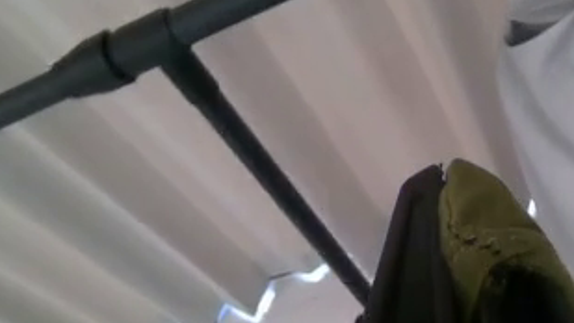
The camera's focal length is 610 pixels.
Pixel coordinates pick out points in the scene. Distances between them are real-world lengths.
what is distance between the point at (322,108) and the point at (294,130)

about 0.3 feet

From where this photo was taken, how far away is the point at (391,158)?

about 4.6 feet

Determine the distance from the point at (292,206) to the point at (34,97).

about 0.7 feet

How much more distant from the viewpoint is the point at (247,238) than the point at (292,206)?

about 3.6 feet

